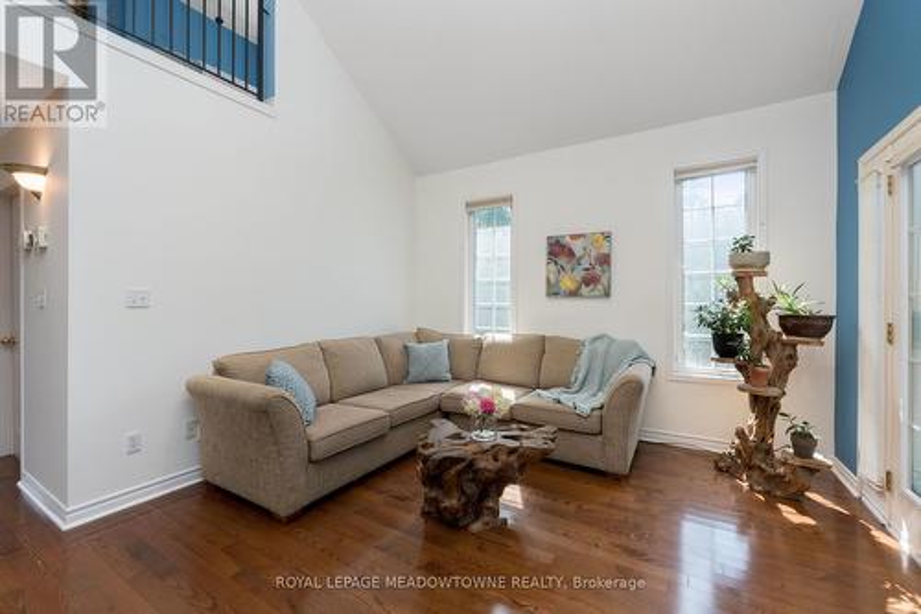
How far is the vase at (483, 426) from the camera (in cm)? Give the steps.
Opposite edges: (483, 413), (483, 441)
Actual size ≈ 16.2 cm
Apparent size = 441 − 413 = 28 px
Focal length ≈ 420 px
Distance from the camera = focal length × actual size / apparent size = 420 × 16.2 / 28 = 243.0 cm
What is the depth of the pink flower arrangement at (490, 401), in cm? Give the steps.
Opposite edges: (461, 399), (513, 402)
Actual size ≈ 28.6 cm
Apparent size = √((513 − 461)² + (402 − 399)²) = 52 px
Distance from the camera = focal length × actual size / apparent size = 420 × 28.6 / 52 = 231.0 cm
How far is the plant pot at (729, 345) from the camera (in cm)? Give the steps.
Opposite edges: (712, 345), (743, 345)
Actual size ≈ 20.8 cm
Apparent size = 743 − 712 = 31 px
Distance from the camera = focal length × actual size / apparent size = 420 × 20.8 / 31 = 281.8 cm
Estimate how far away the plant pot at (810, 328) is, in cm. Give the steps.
Opposite edges: (778, 325), (833, 325)
Actual size ≈ 34.2 cm
Apparent size = 833 − 778 = 55 px
Distance from the camera = focal length × actual size / apparent size = 420 × 34.2 / 55 = 261.2 cm
